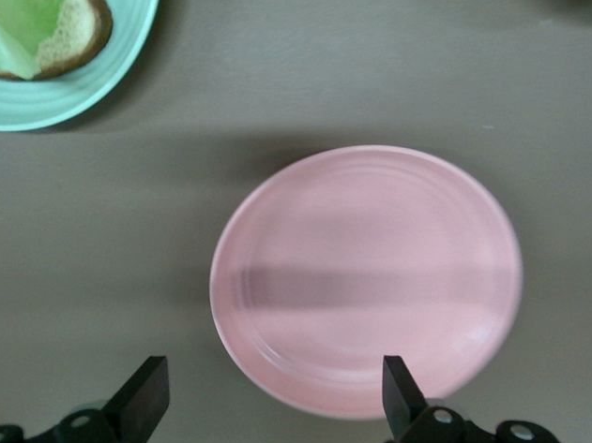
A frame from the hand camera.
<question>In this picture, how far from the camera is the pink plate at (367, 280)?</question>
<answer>25.1 centimeters</answer>
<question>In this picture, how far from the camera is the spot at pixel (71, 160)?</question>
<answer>23.3 centimeters</answer>
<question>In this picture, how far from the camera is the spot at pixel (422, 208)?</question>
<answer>23.1 centimeters</answer>
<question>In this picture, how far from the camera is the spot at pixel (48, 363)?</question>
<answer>28.3 centimeters</answer>
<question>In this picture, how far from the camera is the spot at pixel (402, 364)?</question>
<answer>13.7 centimeters</answer>
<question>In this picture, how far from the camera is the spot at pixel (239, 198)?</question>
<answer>24.0 centimeters</answer>
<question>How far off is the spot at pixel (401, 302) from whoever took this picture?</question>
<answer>25.5 centimeters</answer>
